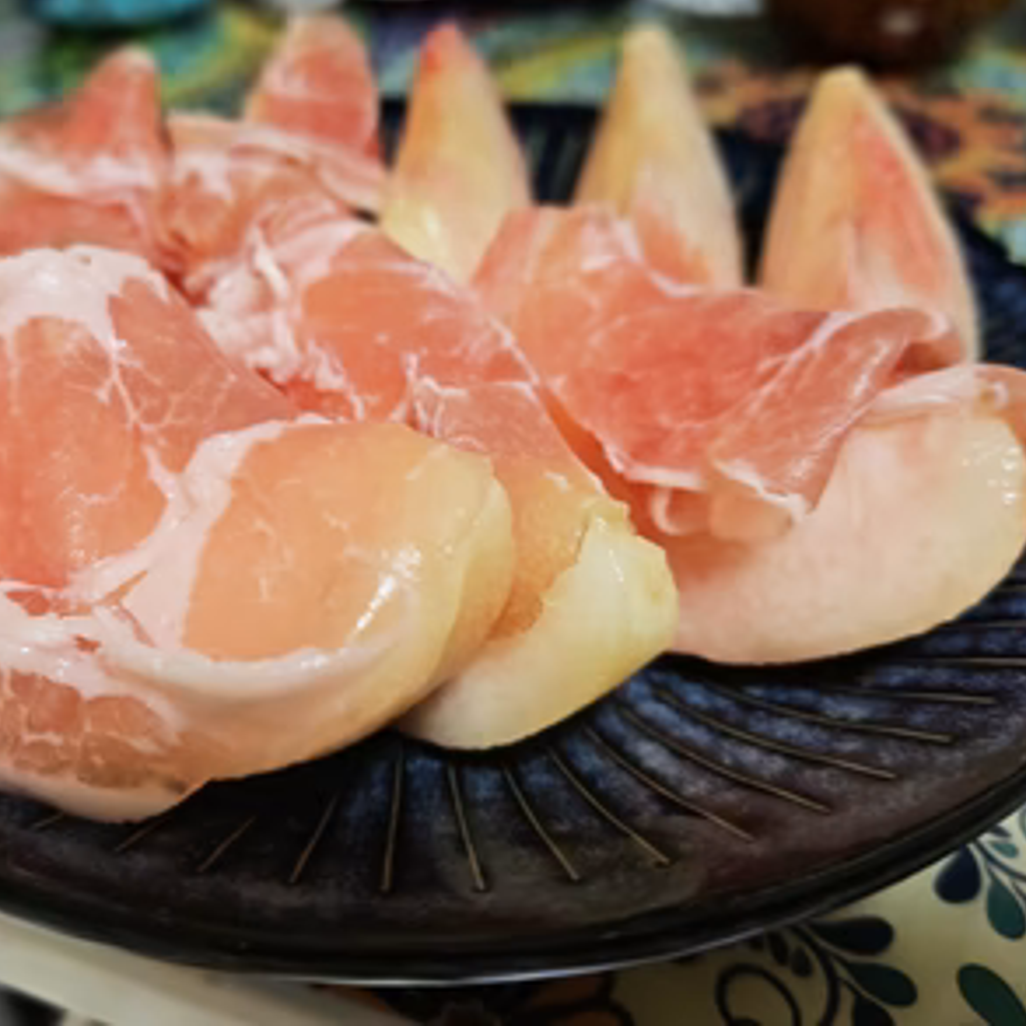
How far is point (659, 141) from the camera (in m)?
0.196
